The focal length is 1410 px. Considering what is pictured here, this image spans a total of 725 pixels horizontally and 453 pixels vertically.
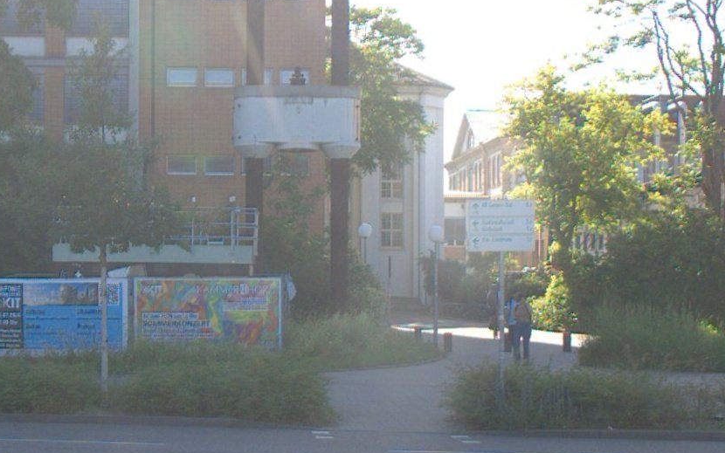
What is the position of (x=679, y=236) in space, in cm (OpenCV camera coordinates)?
(1150, 39, 5274)

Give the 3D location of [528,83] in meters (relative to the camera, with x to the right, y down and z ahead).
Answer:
(6.94, -5.77, 60.98)

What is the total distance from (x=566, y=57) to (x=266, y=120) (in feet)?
61.5

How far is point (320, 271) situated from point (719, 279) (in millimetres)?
16954

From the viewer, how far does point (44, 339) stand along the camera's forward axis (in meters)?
32.0

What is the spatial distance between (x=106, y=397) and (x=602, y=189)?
38.2 meters

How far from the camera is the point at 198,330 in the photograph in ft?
105

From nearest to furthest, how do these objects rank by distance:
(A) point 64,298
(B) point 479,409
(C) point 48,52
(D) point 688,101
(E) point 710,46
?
(B) point 479,409, (A) point 64,298, (E) point 710,46, (D) point 688,101, (C) point 48,52

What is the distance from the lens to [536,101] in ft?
202

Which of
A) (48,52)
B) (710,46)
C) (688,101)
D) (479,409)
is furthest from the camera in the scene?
(48,52)

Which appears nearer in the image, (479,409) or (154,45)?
(479,409)

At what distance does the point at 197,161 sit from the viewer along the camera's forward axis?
199ft

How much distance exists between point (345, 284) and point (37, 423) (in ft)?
62.0

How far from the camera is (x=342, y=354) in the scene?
3232 cm

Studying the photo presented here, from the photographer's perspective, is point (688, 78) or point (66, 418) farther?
point (688, 78)

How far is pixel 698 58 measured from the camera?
55074 mm

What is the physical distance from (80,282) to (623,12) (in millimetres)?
28314

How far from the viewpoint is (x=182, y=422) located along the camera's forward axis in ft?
71.0

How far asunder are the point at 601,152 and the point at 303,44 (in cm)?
1342

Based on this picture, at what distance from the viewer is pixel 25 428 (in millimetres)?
20499

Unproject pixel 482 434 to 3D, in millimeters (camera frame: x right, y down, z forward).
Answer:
(1758, 2912, 20850)

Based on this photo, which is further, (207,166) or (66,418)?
(207,166)

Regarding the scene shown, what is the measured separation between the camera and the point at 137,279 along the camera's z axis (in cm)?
3194
